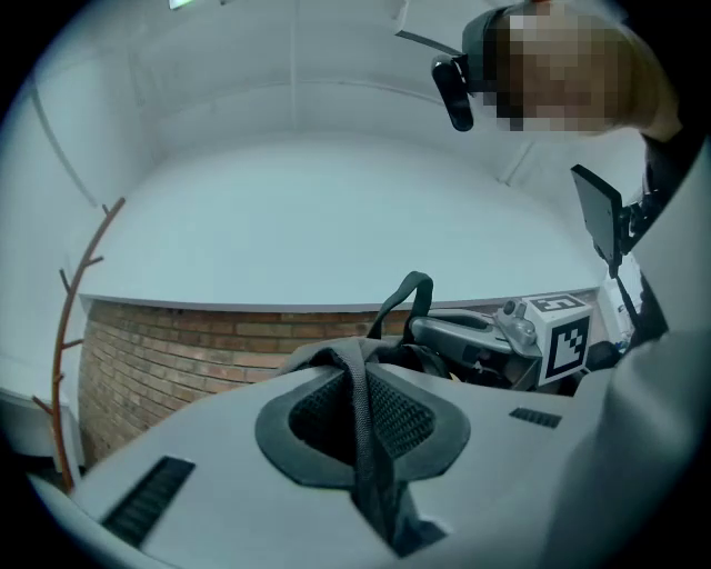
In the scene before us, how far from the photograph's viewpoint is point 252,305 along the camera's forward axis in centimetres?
49.8

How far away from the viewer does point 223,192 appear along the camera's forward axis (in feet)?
2.323

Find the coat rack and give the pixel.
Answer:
[61, 333]

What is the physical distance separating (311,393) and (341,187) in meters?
0.909

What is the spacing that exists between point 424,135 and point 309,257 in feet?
5.937

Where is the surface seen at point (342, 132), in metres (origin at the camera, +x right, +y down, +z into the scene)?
(-0.131, -1.332, 1.202)

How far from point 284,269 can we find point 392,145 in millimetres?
1407

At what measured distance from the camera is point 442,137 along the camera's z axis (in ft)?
4.343

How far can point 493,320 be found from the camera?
0.553 feet

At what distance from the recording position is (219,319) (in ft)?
1.875

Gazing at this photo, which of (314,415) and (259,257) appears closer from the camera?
(314,415)

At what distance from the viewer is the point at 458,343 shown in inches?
5.69

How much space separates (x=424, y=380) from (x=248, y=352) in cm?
67.6

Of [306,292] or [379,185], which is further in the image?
[379,185]

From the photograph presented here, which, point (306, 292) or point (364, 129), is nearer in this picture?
point (306, 292)

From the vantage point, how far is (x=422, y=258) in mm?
646

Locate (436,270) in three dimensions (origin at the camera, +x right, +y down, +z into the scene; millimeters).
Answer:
(311, -45, 628)

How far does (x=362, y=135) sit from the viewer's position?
1.222 metres
